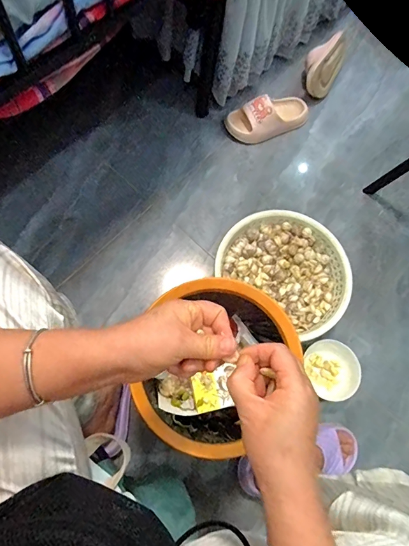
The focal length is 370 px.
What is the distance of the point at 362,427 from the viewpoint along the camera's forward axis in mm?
805

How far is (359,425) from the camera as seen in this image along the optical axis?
2.640ft

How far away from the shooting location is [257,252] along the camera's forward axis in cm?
83.8

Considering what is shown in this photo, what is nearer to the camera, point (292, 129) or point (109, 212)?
point (109, 212)

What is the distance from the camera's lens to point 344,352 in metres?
0.82

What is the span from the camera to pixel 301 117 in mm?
1034

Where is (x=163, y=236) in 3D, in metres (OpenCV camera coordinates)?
(-0.101, -0.090, 0.911)

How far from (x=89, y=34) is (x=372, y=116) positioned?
0.84 metres

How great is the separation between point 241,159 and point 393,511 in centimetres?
83.9

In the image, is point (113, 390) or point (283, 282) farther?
point (283, 282)

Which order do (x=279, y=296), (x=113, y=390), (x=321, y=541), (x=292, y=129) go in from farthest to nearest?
(x=292, y=129), (x=279, y=296), (x=113, y=390), (x=321, y=541)

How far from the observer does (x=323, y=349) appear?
829mm

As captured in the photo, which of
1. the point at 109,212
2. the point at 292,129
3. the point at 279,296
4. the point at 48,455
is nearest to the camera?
the point at 48,455

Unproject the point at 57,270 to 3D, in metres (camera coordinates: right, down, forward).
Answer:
(-0.349, -0.005, 0.876)

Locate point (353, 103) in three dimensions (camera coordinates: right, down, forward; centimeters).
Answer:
(43.7, -49.7, 108.9)

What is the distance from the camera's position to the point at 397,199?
3.241 feet

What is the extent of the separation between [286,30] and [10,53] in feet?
2.61

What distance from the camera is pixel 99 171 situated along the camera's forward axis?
3.159ft

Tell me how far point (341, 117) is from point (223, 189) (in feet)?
1.40

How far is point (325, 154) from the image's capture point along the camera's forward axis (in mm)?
1026

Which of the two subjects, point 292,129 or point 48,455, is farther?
point 292,129

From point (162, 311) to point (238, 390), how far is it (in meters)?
0.10

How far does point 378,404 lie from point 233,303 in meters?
0.43
